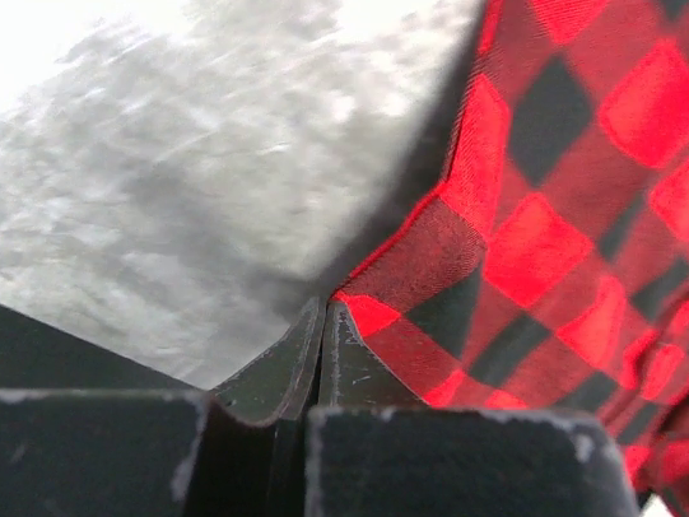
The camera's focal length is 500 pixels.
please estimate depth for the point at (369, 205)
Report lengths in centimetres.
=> 16.9cm
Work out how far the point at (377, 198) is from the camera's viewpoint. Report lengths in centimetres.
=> 16.8cm
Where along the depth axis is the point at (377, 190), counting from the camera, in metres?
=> 0.167m
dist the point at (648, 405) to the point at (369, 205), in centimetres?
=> 27.4cm
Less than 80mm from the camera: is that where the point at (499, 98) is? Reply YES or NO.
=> NO
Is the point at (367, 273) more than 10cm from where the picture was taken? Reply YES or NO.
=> YES
